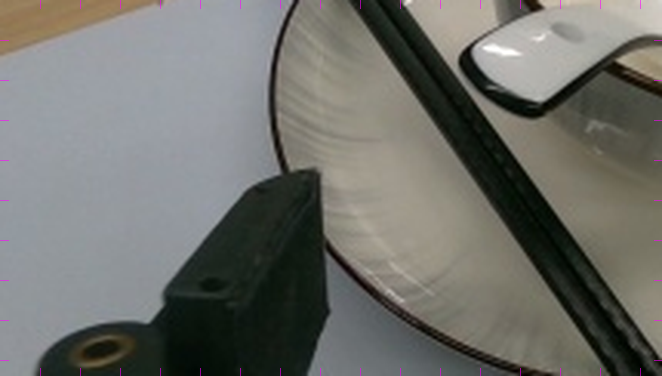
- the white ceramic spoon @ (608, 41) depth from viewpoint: 4.3 in
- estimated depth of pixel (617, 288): 6.3 in
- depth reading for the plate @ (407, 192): 7.3 in
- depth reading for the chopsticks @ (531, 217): 5.7 in
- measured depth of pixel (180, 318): 2.9 in
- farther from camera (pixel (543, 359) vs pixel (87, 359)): pixel (543, 359)
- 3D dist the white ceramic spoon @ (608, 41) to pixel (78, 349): 3.6 in
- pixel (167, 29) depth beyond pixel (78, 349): 7.0 in
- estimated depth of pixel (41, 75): 9.7 in
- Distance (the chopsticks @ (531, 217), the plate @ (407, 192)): 1.9 in
